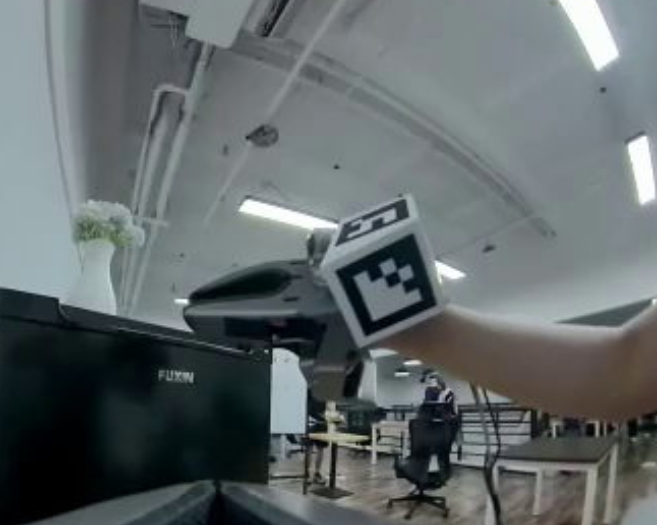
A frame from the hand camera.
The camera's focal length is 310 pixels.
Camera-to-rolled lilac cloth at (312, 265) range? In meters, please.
not in this picture
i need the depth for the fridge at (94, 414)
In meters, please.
0.22
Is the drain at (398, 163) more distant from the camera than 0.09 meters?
drain not found
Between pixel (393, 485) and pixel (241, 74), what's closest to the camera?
pixel (241, 74)
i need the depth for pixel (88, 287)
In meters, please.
0.44
